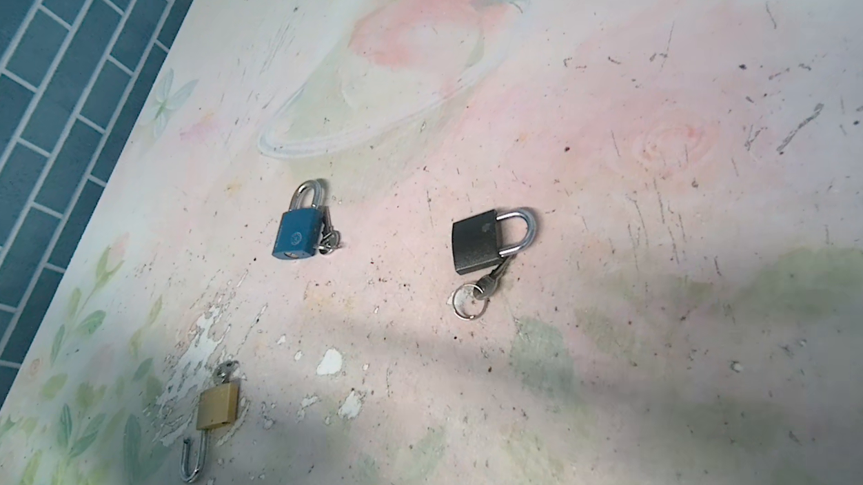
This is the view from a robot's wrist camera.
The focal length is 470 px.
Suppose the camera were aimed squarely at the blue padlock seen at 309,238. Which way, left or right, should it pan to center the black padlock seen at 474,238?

Right.

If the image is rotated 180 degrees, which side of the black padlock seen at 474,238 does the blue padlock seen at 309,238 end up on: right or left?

Right.

